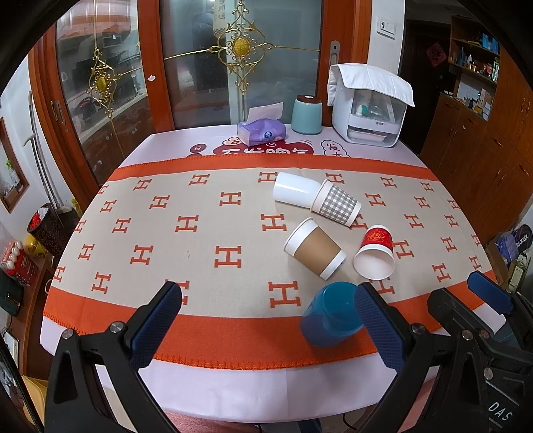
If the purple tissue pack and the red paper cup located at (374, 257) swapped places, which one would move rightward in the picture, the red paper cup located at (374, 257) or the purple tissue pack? The purple tissue pack
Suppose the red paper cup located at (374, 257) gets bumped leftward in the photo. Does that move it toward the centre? Yes
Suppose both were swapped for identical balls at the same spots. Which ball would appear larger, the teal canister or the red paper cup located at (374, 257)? The red paper cup
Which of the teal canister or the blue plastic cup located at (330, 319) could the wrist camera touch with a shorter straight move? The blue plastic cup
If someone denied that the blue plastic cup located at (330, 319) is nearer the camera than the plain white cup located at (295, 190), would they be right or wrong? Wrong
